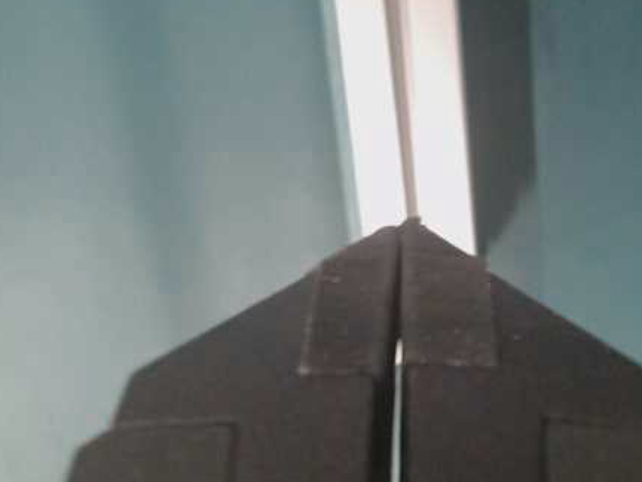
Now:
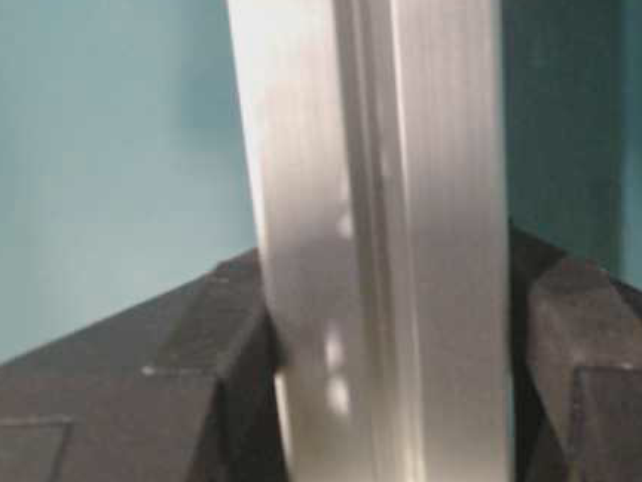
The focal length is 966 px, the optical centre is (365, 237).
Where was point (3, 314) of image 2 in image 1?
[122, 77]
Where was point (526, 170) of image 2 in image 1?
out of view
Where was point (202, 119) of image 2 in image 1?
out of view
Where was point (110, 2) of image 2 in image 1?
out of view
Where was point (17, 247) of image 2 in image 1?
[132, 27]
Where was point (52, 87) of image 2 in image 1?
out of view
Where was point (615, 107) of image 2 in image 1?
out of view
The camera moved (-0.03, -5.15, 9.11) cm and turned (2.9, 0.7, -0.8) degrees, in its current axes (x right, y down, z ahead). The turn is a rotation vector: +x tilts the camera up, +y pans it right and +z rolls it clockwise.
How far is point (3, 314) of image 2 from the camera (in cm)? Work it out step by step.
Match in image 1: (122, 77)
Lens distortion: small
Without the rotation = (122, 77) rotated by (-2.9, -0.7, 0.8) degrees = (113, 123)
Shift in y = 123 - 314 = -191 px
Pixels from centre = 123 - 237 = -114 px
Depth = (focal length × move down - pixels from centre × move ahead) / shift = (966 × (-5.15) - (-114) × 9.11) / (-191) = (-4974.9 - (-1038.54)) / (-191) = -3936.36 / (-191) = 20.6 cm
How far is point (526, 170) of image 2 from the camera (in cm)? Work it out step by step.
Match in image 1: out of view, so can't triangulate
Depth ≈ 19.0 cm
